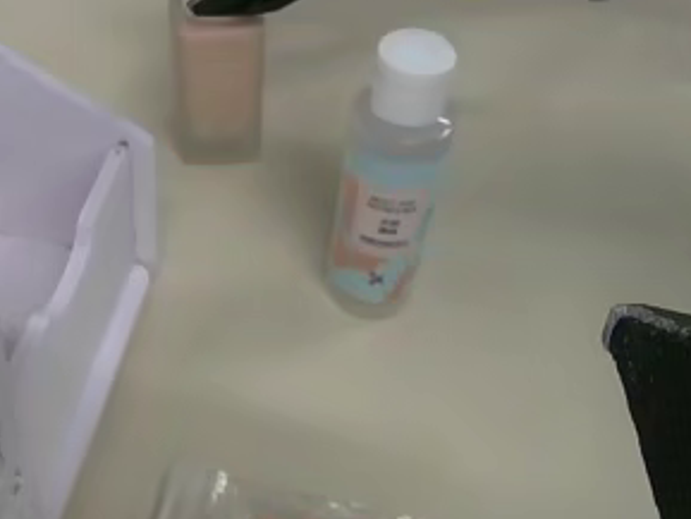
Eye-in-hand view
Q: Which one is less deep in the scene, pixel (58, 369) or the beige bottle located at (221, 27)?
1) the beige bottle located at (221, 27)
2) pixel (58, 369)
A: 2) pixel (58, 369)
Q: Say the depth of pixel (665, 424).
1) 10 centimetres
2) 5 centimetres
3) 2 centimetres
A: 1) 10 centimetres
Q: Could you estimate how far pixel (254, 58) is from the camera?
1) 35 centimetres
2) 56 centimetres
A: 1) 35 centimetres
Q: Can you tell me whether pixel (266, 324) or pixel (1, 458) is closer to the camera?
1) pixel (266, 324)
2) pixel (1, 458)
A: 2) pixel (1, 458)
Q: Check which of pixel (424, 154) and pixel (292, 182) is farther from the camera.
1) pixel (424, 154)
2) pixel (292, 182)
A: 2) pixel (292, 182)
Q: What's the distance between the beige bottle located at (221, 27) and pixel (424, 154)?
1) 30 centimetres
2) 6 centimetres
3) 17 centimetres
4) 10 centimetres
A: 4) 10 centimetres
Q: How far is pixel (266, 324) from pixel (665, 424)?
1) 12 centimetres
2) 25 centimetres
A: 2) 25 centimetres
